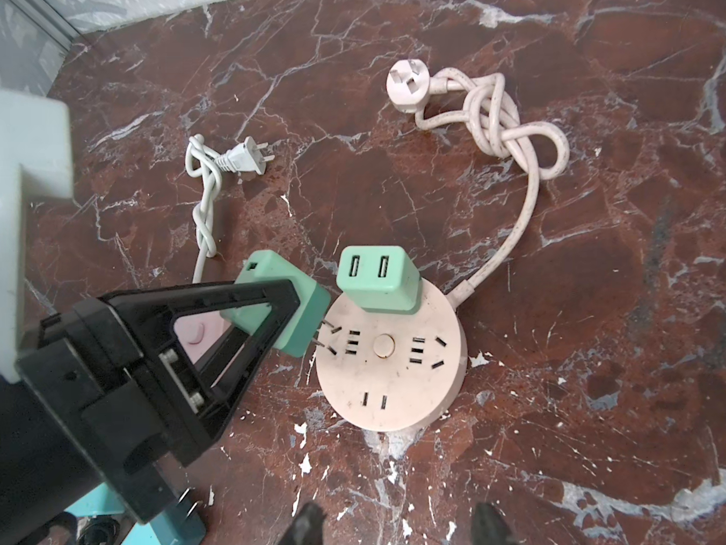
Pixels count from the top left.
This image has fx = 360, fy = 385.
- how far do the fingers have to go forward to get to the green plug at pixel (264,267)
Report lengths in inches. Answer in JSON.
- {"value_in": 4.7}
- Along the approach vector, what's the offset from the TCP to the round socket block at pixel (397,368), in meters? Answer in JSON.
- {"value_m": 0.130}
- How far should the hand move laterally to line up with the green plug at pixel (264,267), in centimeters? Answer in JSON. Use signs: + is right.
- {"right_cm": -6.5}
